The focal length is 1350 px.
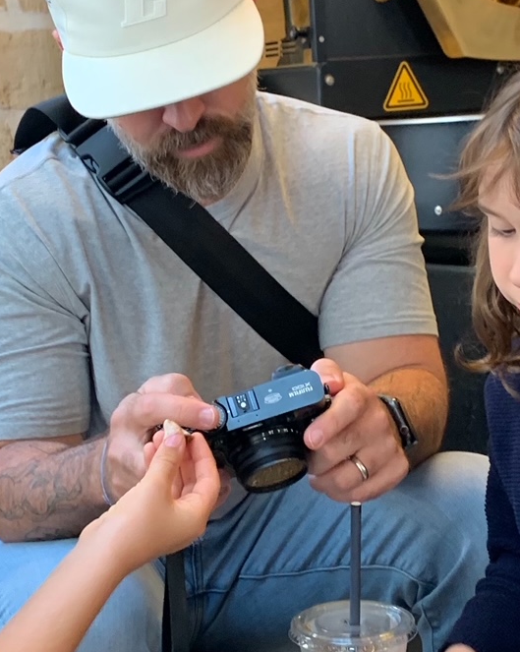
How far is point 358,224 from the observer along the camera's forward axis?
186 cm

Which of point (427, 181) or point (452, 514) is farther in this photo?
point (427, 181)

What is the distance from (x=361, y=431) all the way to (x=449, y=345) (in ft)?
3.00

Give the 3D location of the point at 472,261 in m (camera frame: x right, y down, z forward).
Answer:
(0.34, -0.11, 2.19)

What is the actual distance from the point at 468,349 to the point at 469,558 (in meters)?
0.72

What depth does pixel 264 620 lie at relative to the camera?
1.70 metres

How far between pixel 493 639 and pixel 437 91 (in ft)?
4.78

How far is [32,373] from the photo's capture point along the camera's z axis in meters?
1.69

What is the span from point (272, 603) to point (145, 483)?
61 centimetres

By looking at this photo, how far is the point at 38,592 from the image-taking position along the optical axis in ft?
3.46

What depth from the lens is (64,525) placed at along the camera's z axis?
5.32 feet

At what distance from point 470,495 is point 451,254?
2.56 ft

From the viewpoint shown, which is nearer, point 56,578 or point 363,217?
point 56,578

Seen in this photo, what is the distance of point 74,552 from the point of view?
1.10 metres

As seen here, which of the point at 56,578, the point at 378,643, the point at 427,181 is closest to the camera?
the point at 56,578

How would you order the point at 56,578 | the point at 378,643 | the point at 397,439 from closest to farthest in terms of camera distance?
the point at 56,578, the point at 378,643, the point at 397,439

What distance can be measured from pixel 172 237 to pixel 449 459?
470 millimetres

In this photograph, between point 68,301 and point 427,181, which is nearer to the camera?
point 68,301

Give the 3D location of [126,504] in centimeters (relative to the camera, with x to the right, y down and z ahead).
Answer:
(-11, 15, 111)

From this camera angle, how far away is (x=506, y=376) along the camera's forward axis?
1.43 metres

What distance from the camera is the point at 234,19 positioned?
65.6 inches

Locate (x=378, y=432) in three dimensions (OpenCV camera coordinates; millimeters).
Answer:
(134, 119, 1524)

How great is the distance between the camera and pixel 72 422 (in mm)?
1722
